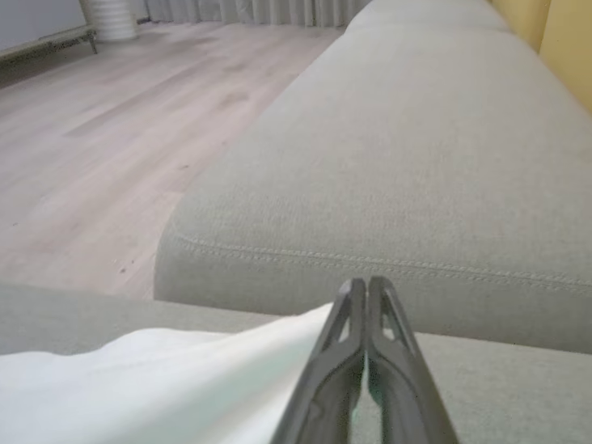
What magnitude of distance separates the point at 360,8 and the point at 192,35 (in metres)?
1.230

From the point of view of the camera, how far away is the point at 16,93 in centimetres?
211.2

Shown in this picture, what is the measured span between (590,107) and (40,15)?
262.7 cm

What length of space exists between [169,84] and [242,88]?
35.7cm

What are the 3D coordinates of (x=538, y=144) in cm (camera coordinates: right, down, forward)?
(30.4, -10.0, 47.0)

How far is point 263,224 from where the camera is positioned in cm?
40.4

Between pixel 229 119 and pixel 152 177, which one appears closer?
pixel 152 177

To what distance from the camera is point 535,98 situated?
24.17 inches

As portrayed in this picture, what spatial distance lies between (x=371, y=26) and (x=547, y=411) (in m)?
1.217

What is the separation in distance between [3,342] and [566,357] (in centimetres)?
34.6

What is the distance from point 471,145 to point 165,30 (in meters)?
3.349

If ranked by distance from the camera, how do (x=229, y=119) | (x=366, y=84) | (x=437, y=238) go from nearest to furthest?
1. (x=437, y=238)
2. (x=366, y=84)
3. (x=229, y=119)

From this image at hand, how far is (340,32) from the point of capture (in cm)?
300.4

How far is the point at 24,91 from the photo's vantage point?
2.108 metres

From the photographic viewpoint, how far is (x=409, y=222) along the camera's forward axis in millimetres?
373

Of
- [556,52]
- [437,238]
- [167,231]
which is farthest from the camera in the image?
[556,52]

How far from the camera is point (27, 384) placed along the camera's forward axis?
21.5 centimetres

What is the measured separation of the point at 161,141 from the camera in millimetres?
1500

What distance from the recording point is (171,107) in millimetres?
1795

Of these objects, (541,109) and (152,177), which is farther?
(152,177)

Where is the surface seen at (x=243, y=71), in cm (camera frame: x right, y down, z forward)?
(-26.2, -77.5, 222.0)

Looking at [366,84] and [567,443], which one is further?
[366,84]

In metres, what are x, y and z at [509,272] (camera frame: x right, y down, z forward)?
(0.190, 0.044, 0.330)
